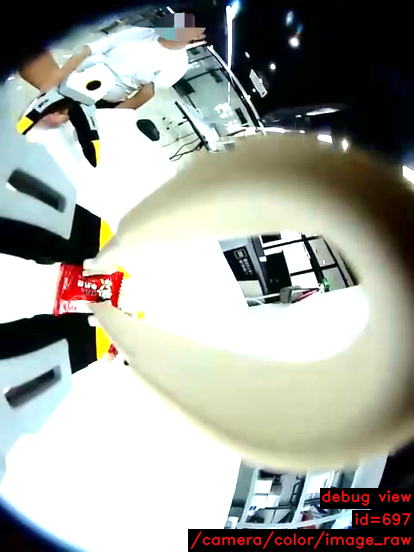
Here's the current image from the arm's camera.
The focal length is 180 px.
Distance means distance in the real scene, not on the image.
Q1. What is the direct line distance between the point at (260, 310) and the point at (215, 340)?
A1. 7.2 ft

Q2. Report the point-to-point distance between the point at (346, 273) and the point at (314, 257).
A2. 2.7 ft

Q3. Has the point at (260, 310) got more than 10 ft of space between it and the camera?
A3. No

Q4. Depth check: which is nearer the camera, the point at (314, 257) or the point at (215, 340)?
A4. The point at (215, 340)

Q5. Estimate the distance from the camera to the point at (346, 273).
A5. 8.9 ft

